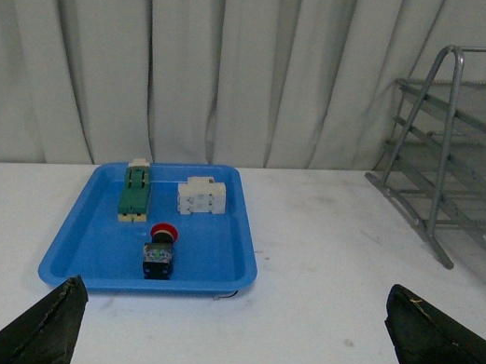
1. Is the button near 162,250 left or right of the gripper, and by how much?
Left 5.3cm.
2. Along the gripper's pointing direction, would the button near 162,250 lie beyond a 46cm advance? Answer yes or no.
No.
